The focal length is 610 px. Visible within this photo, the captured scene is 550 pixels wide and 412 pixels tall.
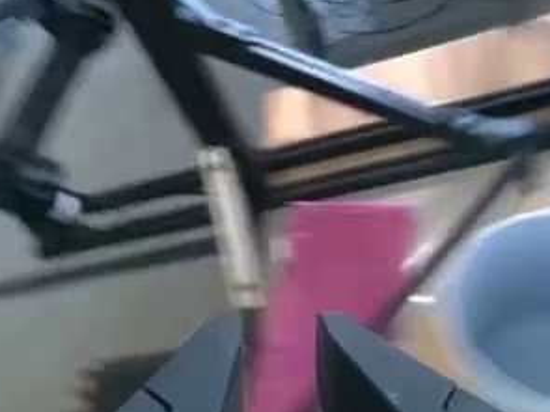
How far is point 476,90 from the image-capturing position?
2.112 feet

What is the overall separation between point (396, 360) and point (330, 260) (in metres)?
0.48

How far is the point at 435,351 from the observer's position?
48.3 centimetres

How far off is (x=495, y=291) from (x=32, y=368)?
169.8 cm

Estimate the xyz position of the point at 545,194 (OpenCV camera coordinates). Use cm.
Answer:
(23.2, -0.9, 53.7)

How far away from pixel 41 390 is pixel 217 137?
141.0 centimetres

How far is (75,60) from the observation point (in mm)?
715

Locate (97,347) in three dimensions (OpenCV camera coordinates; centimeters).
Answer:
(-51.4, 41.1, 170.9)

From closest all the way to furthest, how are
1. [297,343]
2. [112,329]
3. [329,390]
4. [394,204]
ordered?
[329,390]
[297,343]
[394,204]
[112,329]

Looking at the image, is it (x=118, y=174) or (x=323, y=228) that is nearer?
(x=323, y=228)

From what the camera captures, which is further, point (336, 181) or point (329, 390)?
point (336, 181)

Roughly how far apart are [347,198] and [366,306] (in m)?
0.13

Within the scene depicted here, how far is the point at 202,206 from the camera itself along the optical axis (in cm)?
65.7

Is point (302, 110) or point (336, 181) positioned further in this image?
point (302, 110)

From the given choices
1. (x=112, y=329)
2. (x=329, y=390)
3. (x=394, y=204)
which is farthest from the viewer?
(x=112, y=329)

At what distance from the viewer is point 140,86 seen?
2.61m

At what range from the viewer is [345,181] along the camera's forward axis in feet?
2.00

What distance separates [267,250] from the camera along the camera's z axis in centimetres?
60.4

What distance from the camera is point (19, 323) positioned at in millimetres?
1887

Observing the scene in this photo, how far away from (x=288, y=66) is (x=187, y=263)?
1.36 metres

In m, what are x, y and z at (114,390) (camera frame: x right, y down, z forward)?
(-0.425, 0.489, 1.556)

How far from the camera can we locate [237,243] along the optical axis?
0.58m

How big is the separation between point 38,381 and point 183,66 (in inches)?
59.04
